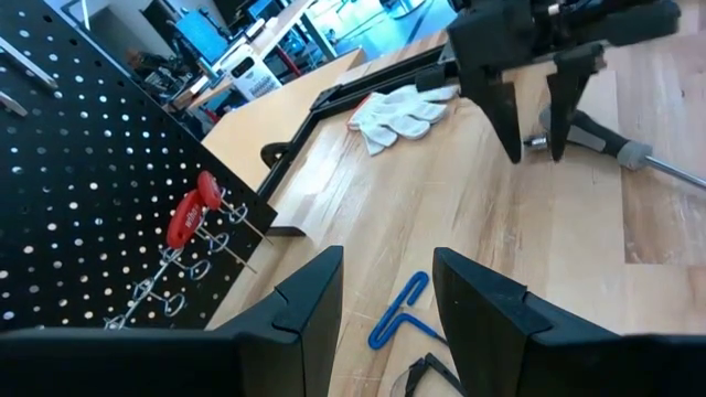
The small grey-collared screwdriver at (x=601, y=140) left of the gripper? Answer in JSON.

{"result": false}

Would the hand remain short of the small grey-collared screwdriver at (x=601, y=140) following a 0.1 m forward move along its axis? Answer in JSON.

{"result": true}

